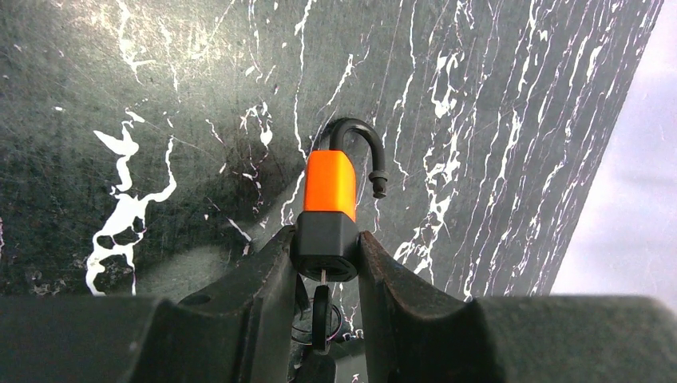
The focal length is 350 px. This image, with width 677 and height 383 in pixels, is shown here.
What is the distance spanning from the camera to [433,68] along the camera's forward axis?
0.703 feet

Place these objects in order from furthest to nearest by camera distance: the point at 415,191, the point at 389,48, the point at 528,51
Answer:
1. the point at 528,51
2. the point at 415,191
3. the point at 389,48

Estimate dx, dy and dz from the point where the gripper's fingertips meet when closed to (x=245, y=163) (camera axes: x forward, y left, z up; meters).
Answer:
(0.001, 0.036, 0.031)

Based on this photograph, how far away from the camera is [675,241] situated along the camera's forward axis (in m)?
0.546

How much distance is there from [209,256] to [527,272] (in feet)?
1.618

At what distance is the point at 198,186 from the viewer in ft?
0.460

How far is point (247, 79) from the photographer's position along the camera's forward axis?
0.140 meters

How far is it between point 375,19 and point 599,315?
0.172 metres

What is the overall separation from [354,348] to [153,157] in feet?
0.571

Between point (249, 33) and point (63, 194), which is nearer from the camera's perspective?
point (63, 194)

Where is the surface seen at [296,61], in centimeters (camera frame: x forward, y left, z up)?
(15.1, 1.6, 5.9)

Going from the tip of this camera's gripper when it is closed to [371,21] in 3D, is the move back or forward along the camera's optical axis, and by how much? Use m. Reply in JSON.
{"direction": "forward", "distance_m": 0.022}

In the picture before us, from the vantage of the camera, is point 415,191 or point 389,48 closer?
point 389,48

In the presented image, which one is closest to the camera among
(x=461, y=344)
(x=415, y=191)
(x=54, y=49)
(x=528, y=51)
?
(x=461, y=344)

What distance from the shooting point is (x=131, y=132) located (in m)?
0.119

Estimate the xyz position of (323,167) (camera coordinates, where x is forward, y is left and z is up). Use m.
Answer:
(0.129, 0.003, 0.010)

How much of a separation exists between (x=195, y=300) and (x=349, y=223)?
62mm

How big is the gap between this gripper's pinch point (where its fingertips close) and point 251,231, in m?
0.039

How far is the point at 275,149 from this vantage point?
0.520ft

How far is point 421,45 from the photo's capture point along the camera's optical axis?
0.200 meters

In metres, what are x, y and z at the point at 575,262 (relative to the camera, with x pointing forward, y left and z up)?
(0.640, -0.456, -0.126)

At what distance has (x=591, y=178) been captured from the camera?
58.3 centimetres

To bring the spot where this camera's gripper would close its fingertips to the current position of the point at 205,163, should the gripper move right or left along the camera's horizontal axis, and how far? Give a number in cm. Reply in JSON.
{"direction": "left", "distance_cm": 4.9}

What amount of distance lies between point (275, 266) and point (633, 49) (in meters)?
0.656

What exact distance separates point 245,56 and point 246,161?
0.043m

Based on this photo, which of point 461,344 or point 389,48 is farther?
point 389,48

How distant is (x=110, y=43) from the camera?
10.7 centimetres
